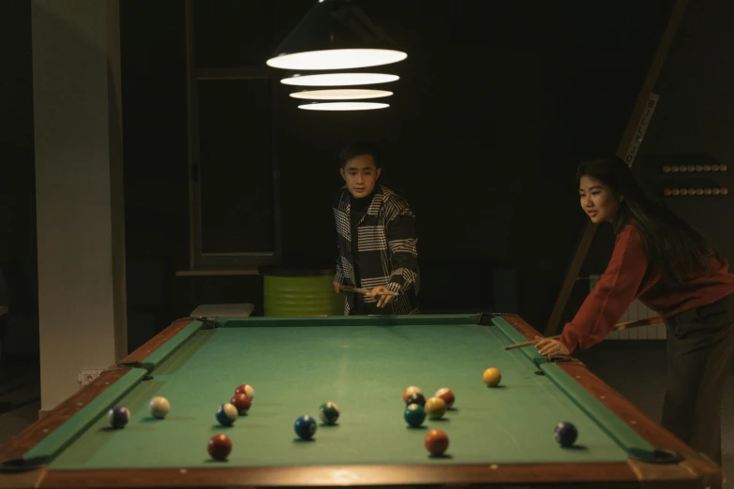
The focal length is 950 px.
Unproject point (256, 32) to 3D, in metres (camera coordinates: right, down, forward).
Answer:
(-0.81, -1.56, 6.96)

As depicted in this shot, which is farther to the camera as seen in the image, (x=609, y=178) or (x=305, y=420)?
(x=609, y=178)

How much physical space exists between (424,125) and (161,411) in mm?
4872

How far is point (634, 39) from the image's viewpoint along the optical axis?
7.03 meters

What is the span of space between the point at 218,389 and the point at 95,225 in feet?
8.52

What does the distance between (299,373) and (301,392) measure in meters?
0.26

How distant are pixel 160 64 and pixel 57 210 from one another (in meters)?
2.14

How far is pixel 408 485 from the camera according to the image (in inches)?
74.5

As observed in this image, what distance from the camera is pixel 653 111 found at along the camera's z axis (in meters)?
6.86

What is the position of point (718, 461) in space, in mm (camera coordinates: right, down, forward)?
(1282, 791, 3461)

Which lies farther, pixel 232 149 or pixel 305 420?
pixel 232 149

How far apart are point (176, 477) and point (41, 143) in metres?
3.55

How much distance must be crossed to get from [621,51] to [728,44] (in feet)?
2.68

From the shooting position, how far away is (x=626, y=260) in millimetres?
3139

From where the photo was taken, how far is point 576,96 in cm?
708

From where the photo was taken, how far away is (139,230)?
23.0 ft

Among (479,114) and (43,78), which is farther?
(479,114)

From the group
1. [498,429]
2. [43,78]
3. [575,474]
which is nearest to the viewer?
[575,474]

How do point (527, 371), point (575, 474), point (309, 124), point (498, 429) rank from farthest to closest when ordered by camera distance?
point (309, 124) > point (527, 371) > point (498, 429) > point (575, 474)

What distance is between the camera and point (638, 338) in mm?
7246

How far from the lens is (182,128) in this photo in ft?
22.8

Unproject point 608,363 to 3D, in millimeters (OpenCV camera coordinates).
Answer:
(1703, 835, 6684)

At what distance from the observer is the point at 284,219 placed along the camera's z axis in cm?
701
